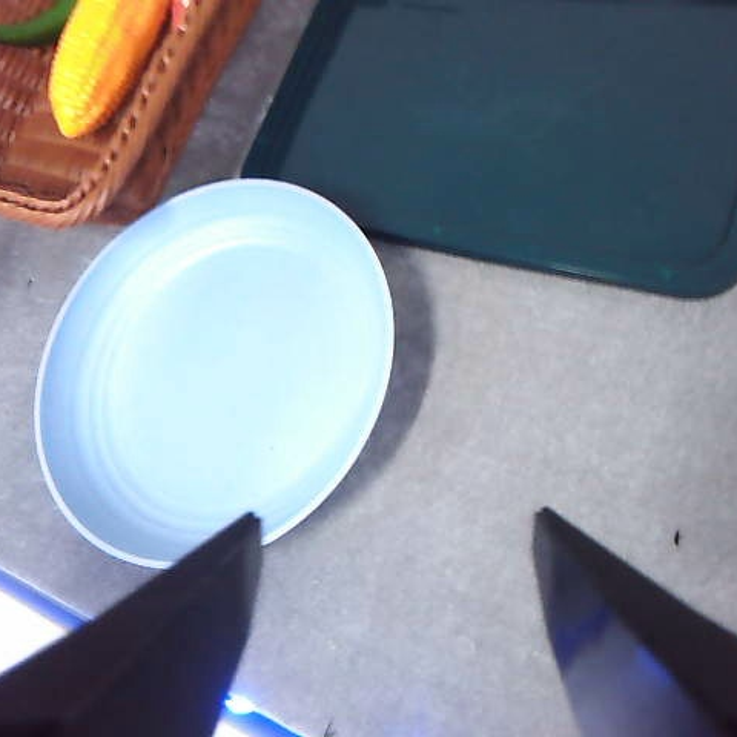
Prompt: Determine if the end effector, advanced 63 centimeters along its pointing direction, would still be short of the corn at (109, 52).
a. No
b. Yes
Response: a

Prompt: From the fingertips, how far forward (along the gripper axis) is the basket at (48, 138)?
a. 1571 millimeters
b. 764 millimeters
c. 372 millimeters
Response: c

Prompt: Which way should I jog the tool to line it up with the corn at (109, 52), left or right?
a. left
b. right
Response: a

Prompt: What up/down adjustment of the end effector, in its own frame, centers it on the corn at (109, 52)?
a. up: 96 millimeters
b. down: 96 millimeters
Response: a

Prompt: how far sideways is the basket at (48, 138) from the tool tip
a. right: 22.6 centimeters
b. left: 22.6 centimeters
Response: b

